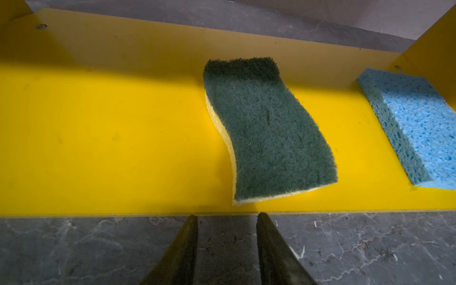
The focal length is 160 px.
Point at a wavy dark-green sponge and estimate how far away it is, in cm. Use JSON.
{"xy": [266, 128], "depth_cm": 10.7}
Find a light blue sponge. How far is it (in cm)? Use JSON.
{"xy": [415, 128], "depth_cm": 13.8}
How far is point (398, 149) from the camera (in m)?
0.138
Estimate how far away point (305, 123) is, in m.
0.113
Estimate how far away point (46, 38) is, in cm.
15.4
